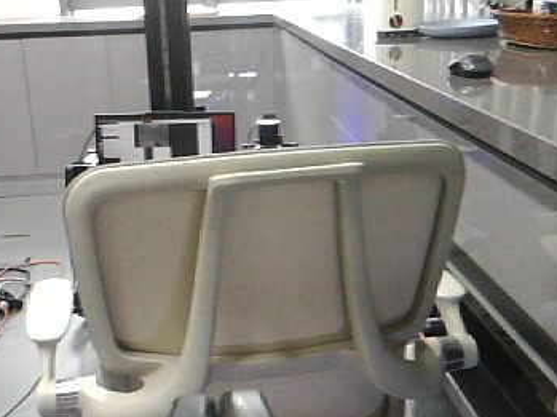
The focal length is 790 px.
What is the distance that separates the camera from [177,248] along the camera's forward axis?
0.821m

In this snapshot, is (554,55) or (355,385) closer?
(355,385)

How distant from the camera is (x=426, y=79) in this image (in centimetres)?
144.6

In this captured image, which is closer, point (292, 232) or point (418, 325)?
point (292, 232)

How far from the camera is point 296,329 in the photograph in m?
0.893

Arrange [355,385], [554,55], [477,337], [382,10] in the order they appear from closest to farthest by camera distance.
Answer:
[355,385] → [477,337] → [554,55] → [382,10]

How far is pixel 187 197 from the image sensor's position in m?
0.782

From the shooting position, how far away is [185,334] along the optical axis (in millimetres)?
880

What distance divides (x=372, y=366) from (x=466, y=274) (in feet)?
1.402

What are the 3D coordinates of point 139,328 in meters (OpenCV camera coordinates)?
(-0.157, 0.136, 0.881)

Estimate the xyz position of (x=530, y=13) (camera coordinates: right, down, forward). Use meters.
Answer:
(0.554, -0.430, 1.823)

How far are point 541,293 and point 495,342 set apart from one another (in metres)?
0.187

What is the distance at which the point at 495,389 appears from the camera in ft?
3.738

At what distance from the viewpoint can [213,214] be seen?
0.768m

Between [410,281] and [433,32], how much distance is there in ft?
4.475

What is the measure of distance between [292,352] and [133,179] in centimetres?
28.1

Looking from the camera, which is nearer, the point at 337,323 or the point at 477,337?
the point at 337,323

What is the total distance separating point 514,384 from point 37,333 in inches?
24.62

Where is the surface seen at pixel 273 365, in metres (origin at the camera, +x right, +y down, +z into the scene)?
(-0.005, 0.175, 0.879)

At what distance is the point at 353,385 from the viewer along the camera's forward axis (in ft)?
3.116

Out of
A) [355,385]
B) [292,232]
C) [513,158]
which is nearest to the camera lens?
[292,232]

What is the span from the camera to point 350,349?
2.931 feet

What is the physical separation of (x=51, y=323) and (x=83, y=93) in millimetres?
3112
